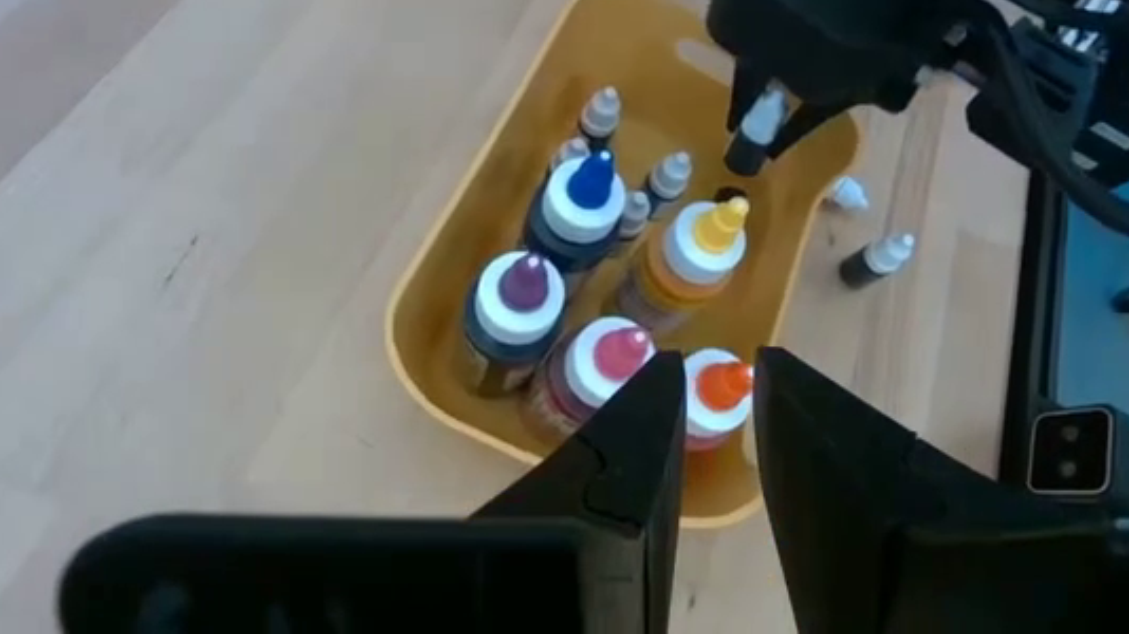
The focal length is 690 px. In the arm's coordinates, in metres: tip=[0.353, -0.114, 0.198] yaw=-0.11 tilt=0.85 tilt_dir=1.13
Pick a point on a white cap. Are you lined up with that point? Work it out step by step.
White cap: pixel (516, 328)
Going straight down, the gripper lands at: (490, 504)
Error right in the image ≈ -0.012 m, after correcting for the viewing angle (in raw pixels, the point is right of the landing spot)
Error up in the image ≈ 0.042 m
Image right, in the arm's axes = (cos(yaw), sin(yaw)) = (cos(-0.11), sin(-0.11)) = (0.994, -0.110)
Image up, in the arm's axes = (-sin(yaw), cos(yaw)) = (0.110, 0.994)
Move = error right × image right + error up × image up = -0.012 × (0.994, -0.110) + 0.042 × (0.110, 0.994) = (-0.007, 0.043) m
Target = tip + move = (0.353, -0.114) + (-0.007, 0.043) = (0.346, -0.071) m
Distance to move = √((-0.007)² + 0.043²) = 0.044 m
Lined up (within 0.02 m)? 0.044 ≥ 0.02, so no
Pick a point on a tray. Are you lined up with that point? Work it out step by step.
Tray: pixel (624, 34)
Going straight down, the gripper lands at: (490, 504)
Error right in the image ≈ 0.032 m
Error up in the image ≈ 0.201 m
Image right, in the arm's axes = (cos(yaw), sin(yaw)) = (cos(-0.11), sin(-0.11)) = (0.994, -0.110)
Image up, in the arm's axes = (-sin(yaw), cos(yaw)) = (0.110, 0.994)
Move = error right × image right + error up × image up = 0.032 × (0.994, -0.110) + 0.201 × (0.110, 0.994) = (0.054, 0.196) m
Target = tip + move = (0.353, -0.114) + (0.054, 0.196) = (0.407, 0.082) m
Distance to move = √(0.054² + 0.196²) = 0.203 m
Lined up (within 0.02 m)? 0.203 ≥ 0.02, so no
